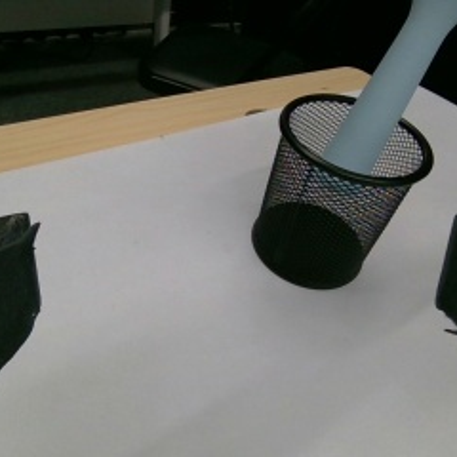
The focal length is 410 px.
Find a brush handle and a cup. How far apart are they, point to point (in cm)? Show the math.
Brush handle: at (355, 147), depth: about 23.4 cm
Cup: at (330, 204), depth: about 23.0 cm
Gap in the image plane: about 3.6 cm
Depth gap = 23.4 - 23.0 = 0.4 cm
Total distance = sqrt(gap in the image plane^2 + depth gap^2) = sqrt(3.6^2 + 0.4^2) = 3.6 cm
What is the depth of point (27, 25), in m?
1.417
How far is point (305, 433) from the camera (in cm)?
21.2
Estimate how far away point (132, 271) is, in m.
0.269
